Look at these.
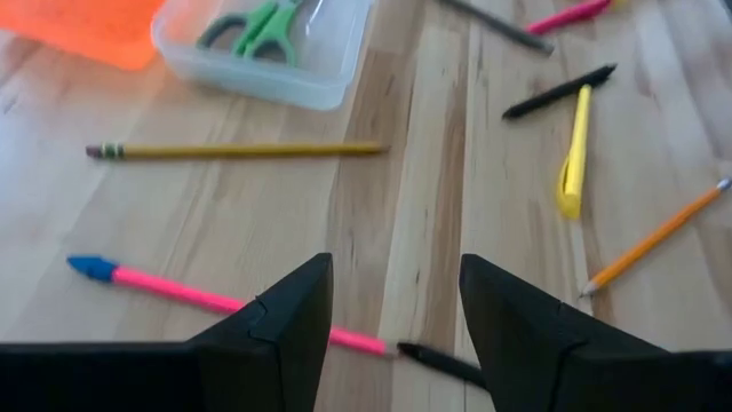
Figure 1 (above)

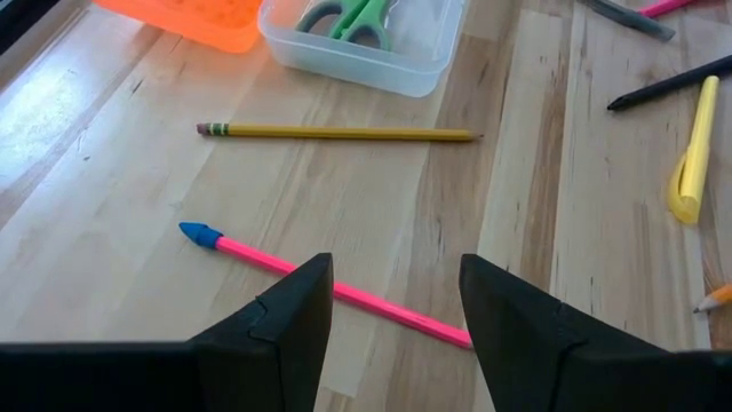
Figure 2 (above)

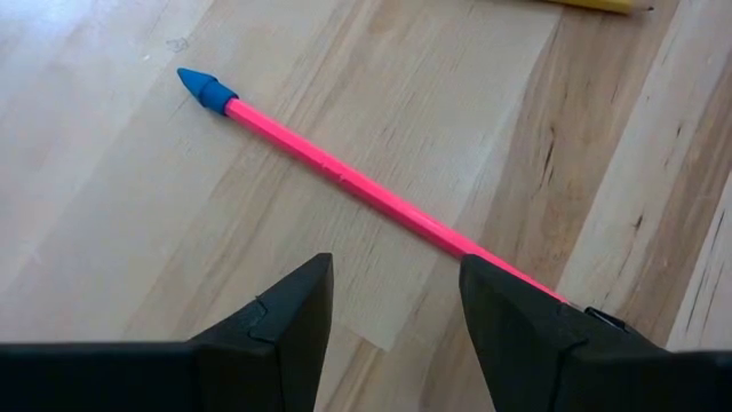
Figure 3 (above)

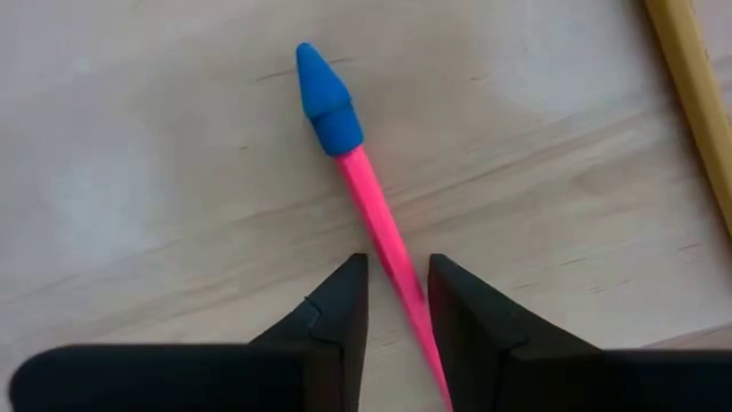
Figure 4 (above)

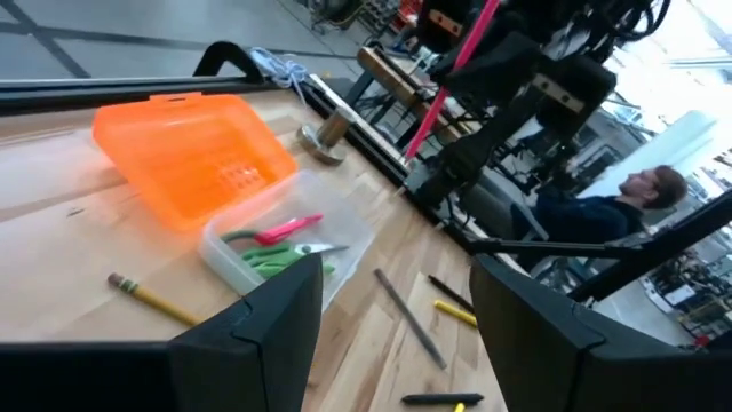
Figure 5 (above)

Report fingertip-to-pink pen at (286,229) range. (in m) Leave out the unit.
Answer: 0.325
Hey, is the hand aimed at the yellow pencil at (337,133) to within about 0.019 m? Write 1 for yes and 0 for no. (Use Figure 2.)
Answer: 0
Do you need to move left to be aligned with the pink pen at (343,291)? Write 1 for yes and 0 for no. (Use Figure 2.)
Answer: 1
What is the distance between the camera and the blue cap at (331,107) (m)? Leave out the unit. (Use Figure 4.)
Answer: 0.074
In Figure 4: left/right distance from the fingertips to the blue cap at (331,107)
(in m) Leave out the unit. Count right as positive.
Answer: -0.018
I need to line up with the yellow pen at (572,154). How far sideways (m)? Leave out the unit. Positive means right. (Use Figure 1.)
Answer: 0.144
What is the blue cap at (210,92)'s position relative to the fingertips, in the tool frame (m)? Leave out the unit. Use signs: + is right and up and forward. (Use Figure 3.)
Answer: (-0.071, 0.049, 0.051)
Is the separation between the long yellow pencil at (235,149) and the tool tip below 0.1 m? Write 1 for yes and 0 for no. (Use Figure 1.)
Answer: 0
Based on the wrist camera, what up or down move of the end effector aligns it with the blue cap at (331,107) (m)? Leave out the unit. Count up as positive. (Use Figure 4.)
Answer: 0.049
